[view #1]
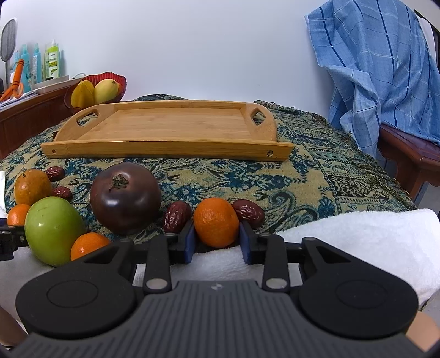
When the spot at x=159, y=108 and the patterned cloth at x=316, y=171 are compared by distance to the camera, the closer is the patterned cloth at x=316, y=171.
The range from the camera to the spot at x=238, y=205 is 0.18 meters.
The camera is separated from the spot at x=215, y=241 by 0.13 meters.
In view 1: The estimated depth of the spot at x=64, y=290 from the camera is 0.04 meters.
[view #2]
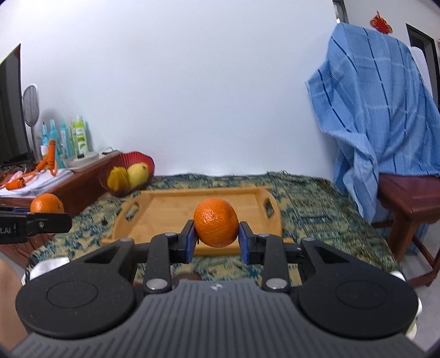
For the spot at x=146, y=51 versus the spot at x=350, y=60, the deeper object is the spot at x=146, y=51.
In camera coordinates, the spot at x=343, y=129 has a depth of 0.66 meters.
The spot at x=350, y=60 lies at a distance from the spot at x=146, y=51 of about 0.86 meters.
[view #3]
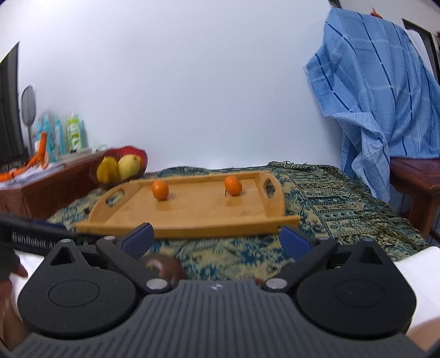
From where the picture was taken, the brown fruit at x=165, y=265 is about 0.20 meters away.
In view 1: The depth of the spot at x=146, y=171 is 0.17 meters.
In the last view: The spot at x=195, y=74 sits 0.76 meters from the camera.
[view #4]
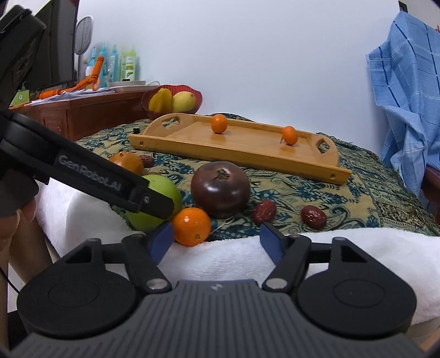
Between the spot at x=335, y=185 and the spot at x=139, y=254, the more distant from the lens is the spot at x=335, y=185.
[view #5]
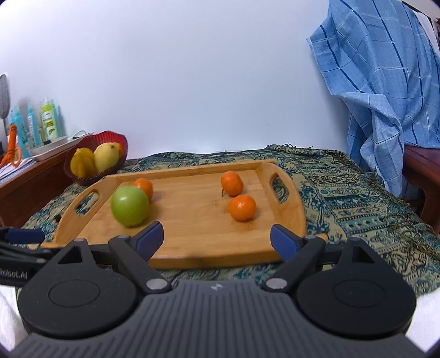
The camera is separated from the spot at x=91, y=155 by 0.49 meters.
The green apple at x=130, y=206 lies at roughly 0.26 meters from the camera.
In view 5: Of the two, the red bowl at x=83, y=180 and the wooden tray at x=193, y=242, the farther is the red bowl.
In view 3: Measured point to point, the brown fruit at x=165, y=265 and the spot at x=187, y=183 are 0.35 meters apart.
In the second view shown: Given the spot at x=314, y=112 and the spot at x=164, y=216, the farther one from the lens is the spot at x=314, y=112.
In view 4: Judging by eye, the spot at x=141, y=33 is 0.84 meters from the camera.
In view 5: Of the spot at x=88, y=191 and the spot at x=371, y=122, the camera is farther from the spot at x=371, y=122.
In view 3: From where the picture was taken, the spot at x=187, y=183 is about 0.54 meters away.
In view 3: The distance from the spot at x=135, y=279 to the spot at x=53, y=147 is 0.90 meters.
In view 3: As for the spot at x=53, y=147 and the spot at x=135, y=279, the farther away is the spot at x=53, y=147.
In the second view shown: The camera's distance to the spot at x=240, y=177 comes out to 0.80 meters.
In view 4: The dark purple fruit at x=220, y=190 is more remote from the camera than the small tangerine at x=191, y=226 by 0.03 meters.
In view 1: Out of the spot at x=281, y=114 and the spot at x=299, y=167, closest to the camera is the spot at x=299, y=167.
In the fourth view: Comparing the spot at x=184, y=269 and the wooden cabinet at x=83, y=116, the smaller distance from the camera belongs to the spot at x=184, y=269.
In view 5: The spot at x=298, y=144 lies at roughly 0.71 meters from the camera.
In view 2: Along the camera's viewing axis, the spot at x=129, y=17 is 0.70 meters out.
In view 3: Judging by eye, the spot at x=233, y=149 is 0.82 meters from the camera.
